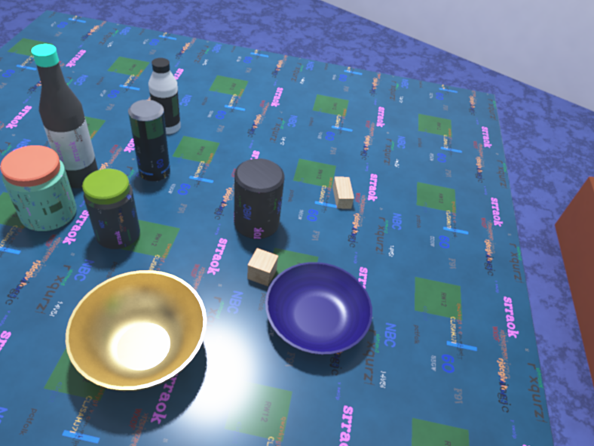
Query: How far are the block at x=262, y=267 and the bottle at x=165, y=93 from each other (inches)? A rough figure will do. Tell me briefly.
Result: About 15 inches, straight-line.
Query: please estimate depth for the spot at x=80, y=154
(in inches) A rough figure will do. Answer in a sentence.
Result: That's 31 inches.
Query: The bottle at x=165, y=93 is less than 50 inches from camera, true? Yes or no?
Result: Yes
